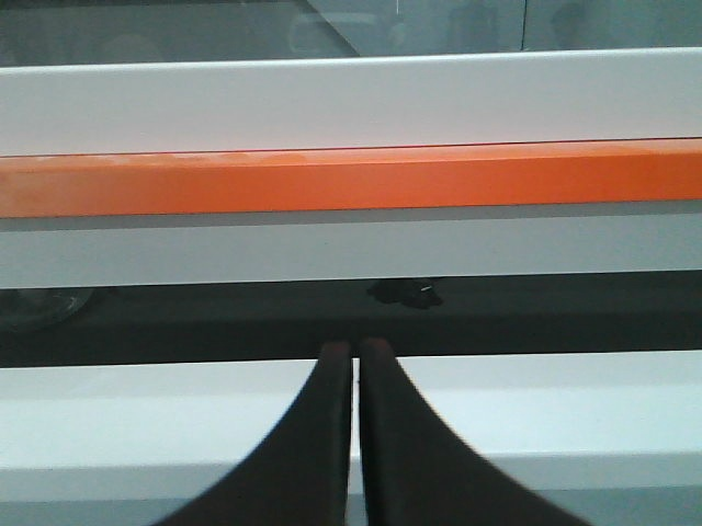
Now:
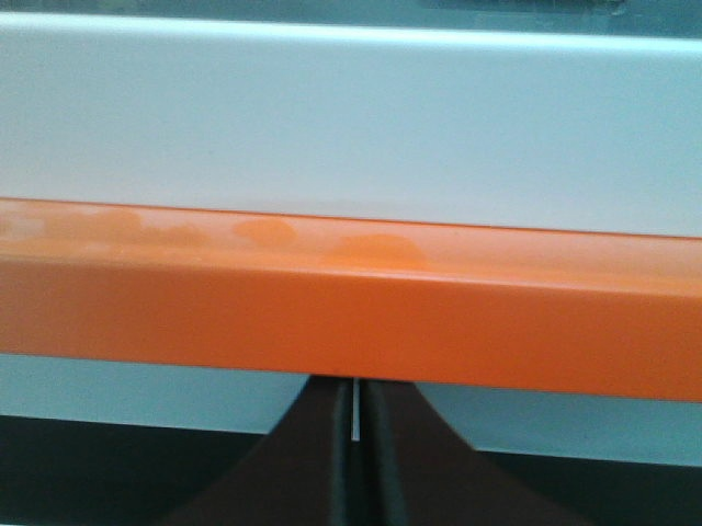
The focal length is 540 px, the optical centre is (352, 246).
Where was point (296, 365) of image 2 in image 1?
[247, 208]
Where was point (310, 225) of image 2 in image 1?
[251, 152]
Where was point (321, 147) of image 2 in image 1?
[253, 116]
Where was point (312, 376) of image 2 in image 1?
on the gripper
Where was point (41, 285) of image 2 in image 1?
[132, 180]
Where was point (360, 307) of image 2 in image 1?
[272, 178]
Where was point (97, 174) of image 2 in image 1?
[150, 138]
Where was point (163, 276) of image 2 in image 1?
[186, 171]
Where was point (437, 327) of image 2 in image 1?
[306, 184]
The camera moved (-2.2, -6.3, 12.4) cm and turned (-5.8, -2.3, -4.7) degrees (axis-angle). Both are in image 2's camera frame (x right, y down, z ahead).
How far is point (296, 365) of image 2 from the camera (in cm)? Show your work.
In image 1: (247, 208)
Lens distortion: small
Corrected for the turn = (247, 208) rotated by (5.8, 2.3, 4.7) degrees = (274, 145)
Disparity in y = 145 - 365 = -220 px
Pixels from centre = 145 - 246 = -101 px
Depth = (focal length * move down - pixels from centre * move ahead) / disparity = (540 * (-6.3) - (-101) * 12.4) / (-220) = (-3402 - (-1252.4)) / (-220) = -2149.6 / (-220) = 9.8 cm
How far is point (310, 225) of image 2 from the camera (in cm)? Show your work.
In image 1: (251, 152)
Lens distortion: small
Corrected for the turn = (251, 152) rotated by (5.8, 2.3, 4.7) degrees = (282, 88)
Disparity in y = 88 - 225 = -137 px
Pixels from centre = 88 - 246 = -158 px
Depth = (focal length * move down - pixels from centre * move ahead) / disparity = (540 * (-6.3) - (-158) * 12.4) / (-137) = (-3402 - (-1959.2)) / (-137) = -1442.8 / (-137) = 10.5 cm
